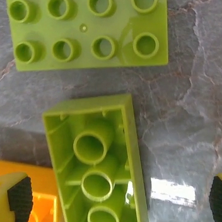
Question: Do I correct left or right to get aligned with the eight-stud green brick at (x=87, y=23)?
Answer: My answer: left.

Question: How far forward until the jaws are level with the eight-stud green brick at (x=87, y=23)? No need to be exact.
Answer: 1 inch or so.

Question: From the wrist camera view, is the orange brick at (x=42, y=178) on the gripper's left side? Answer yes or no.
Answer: yes

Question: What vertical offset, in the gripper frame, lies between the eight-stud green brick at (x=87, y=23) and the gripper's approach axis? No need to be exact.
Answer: Should be 2 inches up.

